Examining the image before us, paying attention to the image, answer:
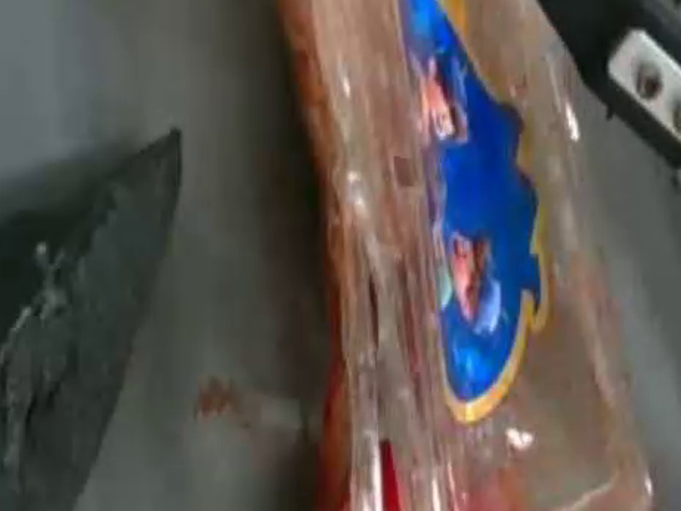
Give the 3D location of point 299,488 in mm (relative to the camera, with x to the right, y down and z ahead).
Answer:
(-7, 32, 139)

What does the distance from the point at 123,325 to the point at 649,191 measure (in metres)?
0.29

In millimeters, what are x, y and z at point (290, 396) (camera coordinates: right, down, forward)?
(-9, 20, 141)

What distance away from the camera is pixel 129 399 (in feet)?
0.39

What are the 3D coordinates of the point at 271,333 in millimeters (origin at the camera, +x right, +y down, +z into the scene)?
(-13, 11, 142)

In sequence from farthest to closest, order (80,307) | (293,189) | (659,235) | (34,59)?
(659,235) > (293,189) > (34,59) > (80,307)

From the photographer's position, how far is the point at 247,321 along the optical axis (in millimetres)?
138

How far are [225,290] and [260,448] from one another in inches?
0.89

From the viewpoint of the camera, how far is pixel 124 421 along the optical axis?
0.12 meters

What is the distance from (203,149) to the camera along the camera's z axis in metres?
0.14

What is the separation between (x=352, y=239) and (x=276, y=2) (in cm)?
6.1

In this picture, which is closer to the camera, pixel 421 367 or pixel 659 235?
pixel 421 367

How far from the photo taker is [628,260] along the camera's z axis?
29.4 centimetres

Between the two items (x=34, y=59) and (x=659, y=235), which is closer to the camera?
(x=34, y=59)

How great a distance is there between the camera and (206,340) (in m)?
0.13

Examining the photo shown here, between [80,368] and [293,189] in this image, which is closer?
[80,368]

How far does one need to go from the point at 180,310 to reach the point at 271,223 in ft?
0.09

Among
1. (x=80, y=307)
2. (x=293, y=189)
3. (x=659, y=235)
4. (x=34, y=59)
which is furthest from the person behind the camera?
(x=659, y=235)

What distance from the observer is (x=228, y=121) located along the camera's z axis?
0.14 metres

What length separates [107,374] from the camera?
0.341 feet

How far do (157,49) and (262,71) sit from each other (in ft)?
0.09

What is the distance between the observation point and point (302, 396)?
0.14 m

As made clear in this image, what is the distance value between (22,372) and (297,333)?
0.07 metres
